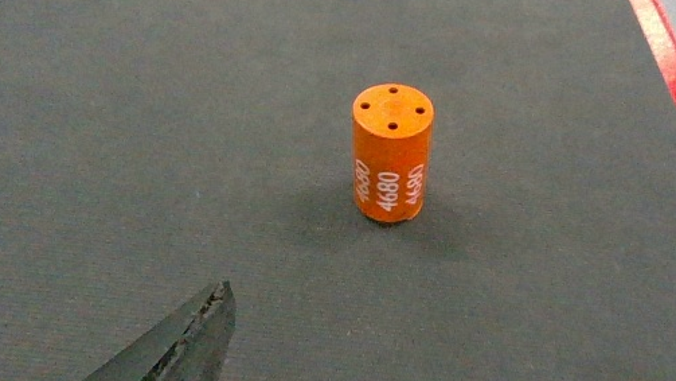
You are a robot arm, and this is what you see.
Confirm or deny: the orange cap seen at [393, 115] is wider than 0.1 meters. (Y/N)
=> N
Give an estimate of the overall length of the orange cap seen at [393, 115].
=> roughly 0.085 meters
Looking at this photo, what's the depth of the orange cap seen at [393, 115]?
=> roughly 0.297 meters
